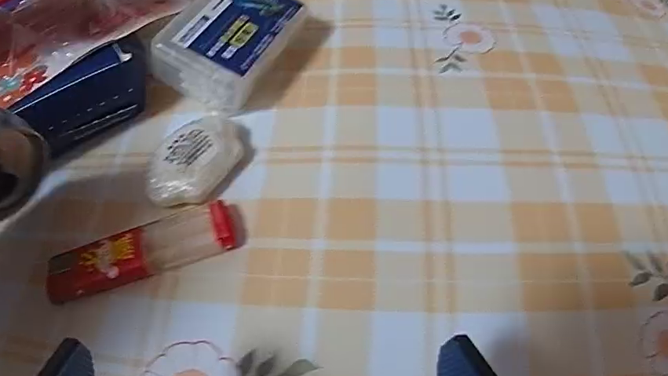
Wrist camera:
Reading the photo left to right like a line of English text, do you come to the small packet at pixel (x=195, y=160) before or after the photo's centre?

before

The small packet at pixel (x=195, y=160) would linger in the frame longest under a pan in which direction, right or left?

left

